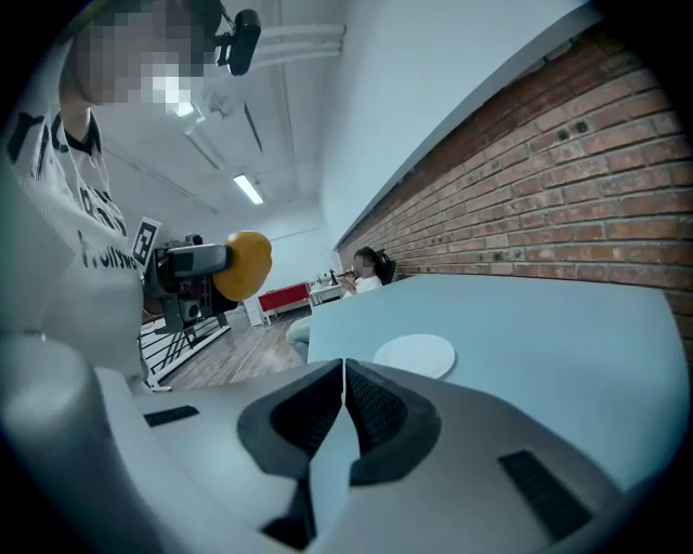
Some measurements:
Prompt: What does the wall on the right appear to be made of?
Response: It appears to be made of reddish-brown bricks.

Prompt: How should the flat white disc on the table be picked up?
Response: Grip it gently by the rim.

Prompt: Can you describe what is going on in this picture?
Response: A fisheye view from a gripper shows a pale blue tabletop in an indoor room. Someone in a white top with lettering stands on the left beside a second gripper device and a rounded yellow object. Another person is seated in the background.

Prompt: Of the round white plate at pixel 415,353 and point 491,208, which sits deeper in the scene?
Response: Point 491,208

